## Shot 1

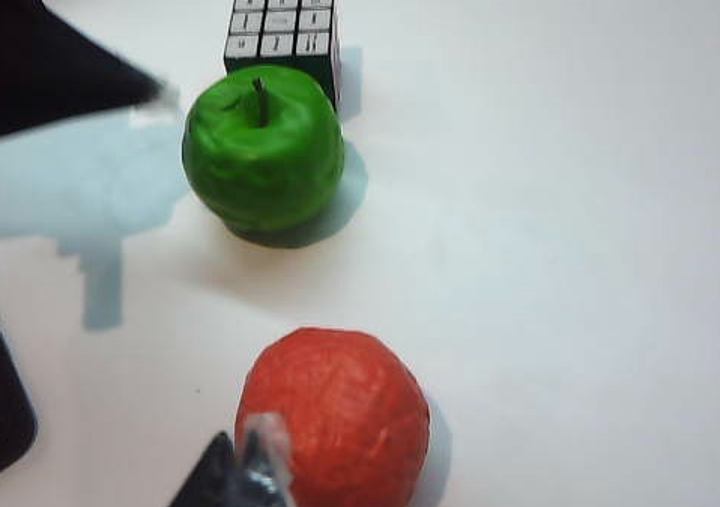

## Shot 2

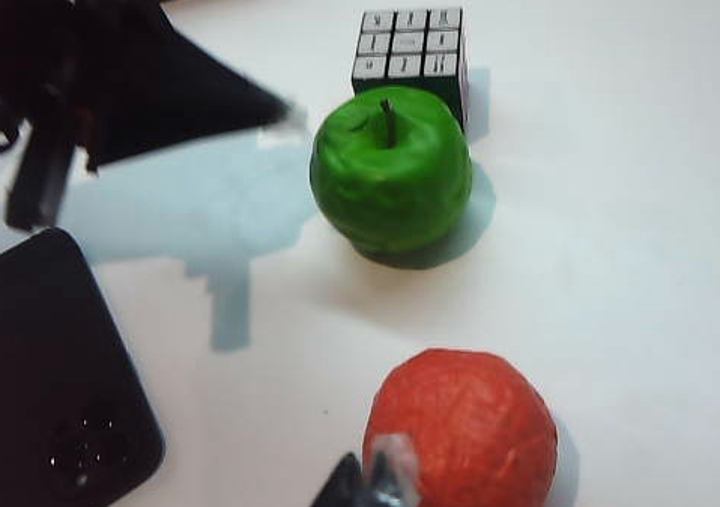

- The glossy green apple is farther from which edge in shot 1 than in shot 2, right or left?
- Right.
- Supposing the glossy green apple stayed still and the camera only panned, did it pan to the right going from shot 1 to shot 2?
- No.
